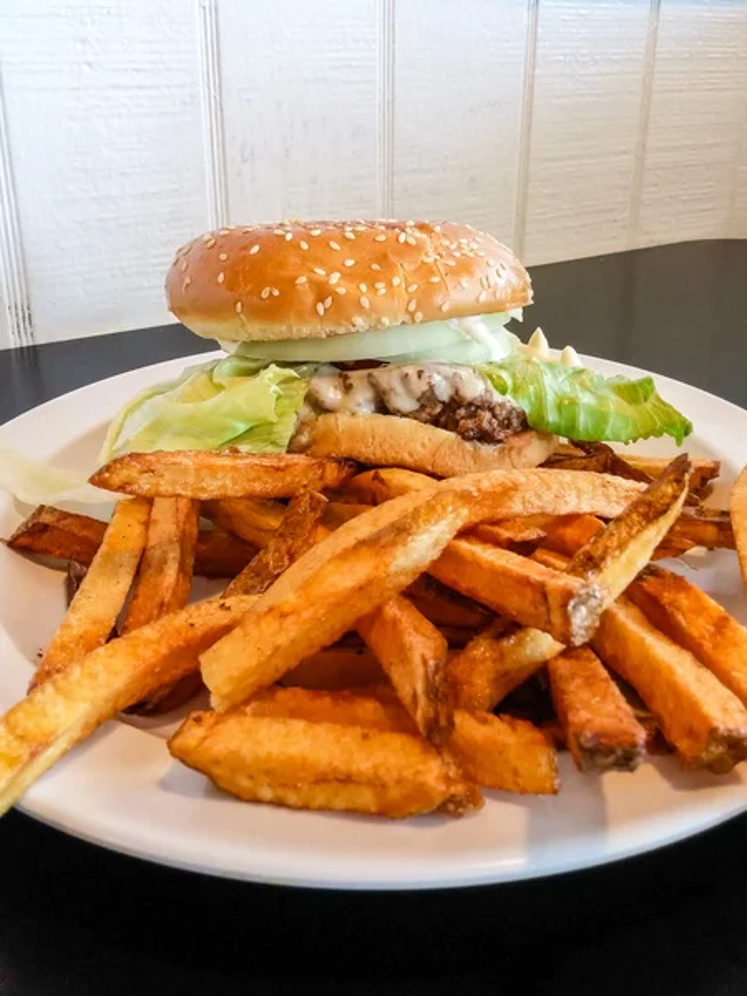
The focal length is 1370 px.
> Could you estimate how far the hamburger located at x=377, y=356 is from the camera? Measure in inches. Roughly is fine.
17 inches
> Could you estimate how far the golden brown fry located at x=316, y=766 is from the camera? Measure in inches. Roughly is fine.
11 inches
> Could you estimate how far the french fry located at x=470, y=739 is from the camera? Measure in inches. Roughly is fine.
12 inches
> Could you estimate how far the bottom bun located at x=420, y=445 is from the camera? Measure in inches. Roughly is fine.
16 inches
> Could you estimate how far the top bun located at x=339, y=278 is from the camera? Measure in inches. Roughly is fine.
16 inches
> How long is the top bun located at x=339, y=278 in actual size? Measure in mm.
109 millimetres
